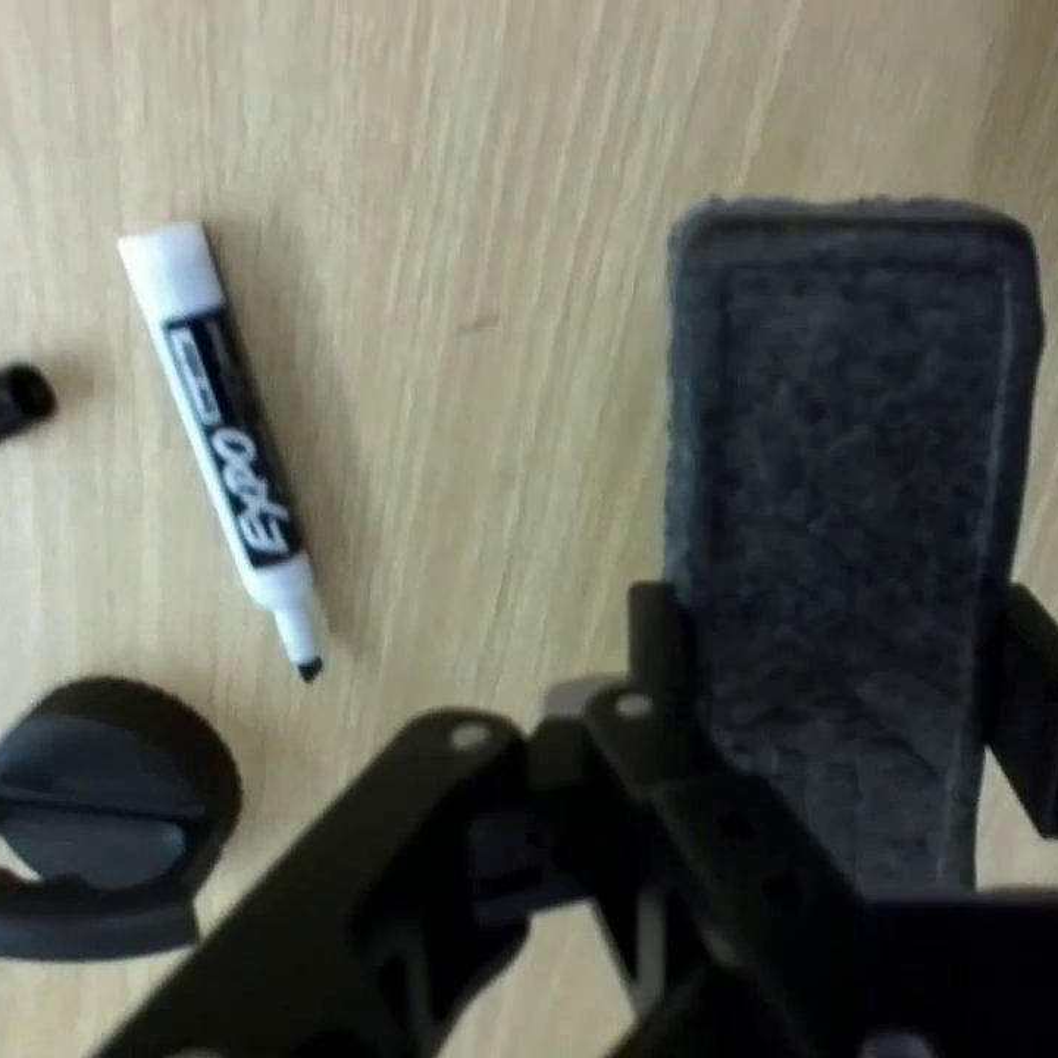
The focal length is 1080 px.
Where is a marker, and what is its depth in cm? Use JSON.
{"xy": [165, 254], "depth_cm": 24.0}
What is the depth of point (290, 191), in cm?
24.6
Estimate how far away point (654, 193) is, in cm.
23.7
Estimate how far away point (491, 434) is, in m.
0.265
